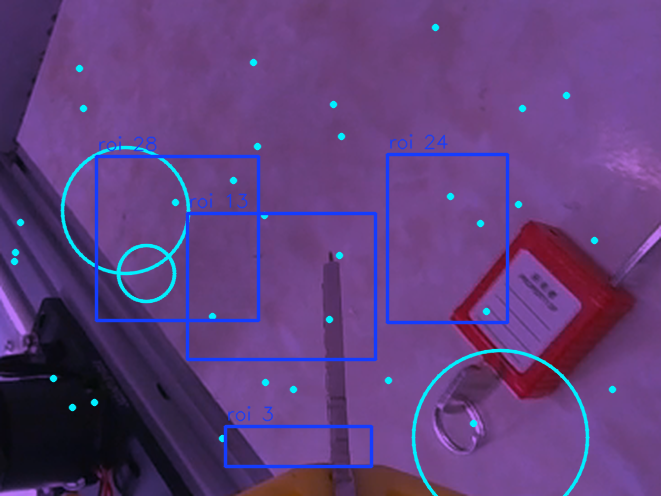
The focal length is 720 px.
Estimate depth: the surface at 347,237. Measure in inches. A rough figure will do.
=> 12 in
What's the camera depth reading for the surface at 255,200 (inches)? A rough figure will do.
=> 14 in
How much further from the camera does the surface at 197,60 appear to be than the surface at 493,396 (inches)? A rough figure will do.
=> 6 in
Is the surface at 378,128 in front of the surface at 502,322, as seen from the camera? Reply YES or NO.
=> NO
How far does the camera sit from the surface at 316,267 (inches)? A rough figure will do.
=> 13 in
